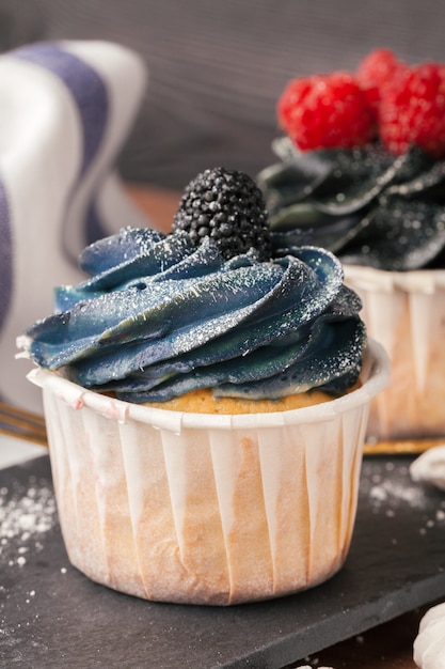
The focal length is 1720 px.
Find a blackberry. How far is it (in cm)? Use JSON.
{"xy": [225, 213], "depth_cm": 33.6}
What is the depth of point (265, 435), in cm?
32.4
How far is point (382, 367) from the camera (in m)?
0.348
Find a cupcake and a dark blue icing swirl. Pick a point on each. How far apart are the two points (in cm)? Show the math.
Cupcake: pixel (207, 405), depth ~ 32.7 cm
Dark blue icing swirl: pixel (202, 321), depth ~ 32.8 cm
Gap across the image ~ 1.6 cm
Depth gap = 32.8 - 32.7 = 0.1 cm
Total distance = sqrt(gap across the image**2 + depth gap**2) = sqrt(1.6**2 + 0.1**2) = 1.6 cm
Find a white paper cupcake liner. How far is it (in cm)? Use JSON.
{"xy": [206, 493], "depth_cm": 32.9}
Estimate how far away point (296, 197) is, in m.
0.435
